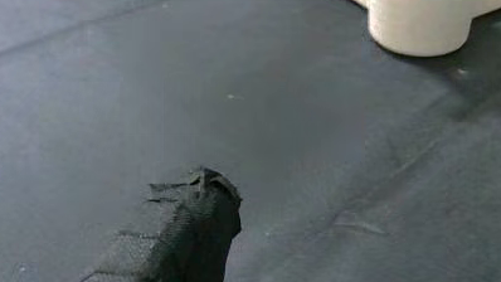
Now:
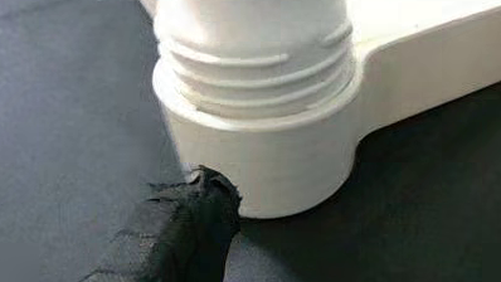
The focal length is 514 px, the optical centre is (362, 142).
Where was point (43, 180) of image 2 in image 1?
[129, 146]
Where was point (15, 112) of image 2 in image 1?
[105, 96]
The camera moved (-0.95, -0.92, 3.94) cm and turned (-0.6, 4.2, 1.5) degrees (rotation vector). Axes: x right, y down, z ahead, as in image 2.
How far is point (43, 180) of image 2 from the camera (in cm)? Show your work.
Same point in image 1: (129, 146)
Lens distortion: small
With the camera's turn undone = (129, 146) rotated by (0.6, -4.2, -1.5) degrees = (82, 147)
Disparity in x = 82 − 43 = 39 px
Pixels from centre = 82 − 362 = -280 px
Depth = (focal length × move right − pixels from centre × move ahead) / disparity = (514 × (-0.95) − (-280) × 3.94) / 39 = (-488.3 − (-1103.2)) / 39 = 614.9 / 39 = 15.8 cm
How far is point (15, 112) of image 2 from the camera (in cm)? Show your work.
Same point in image 1: (105, 96)
Lens distortion: small
With the camera's turn undone = (105, 96) rotated by (0.6, -4.2, -1.5) degrees = (54, 96)
Disparity in x = 54 − 15 = 39 px
Pixels from centre = 54 − 362 = -308 px
Depth = (focal length × move right − pixels from centre × move ahead) / disparity = (514 × (-0.95) − (-308) × 3.94) / 39 = (-488.3 − (-1213.52)) / 39 = 725.22 / 39 = 18.6 cm
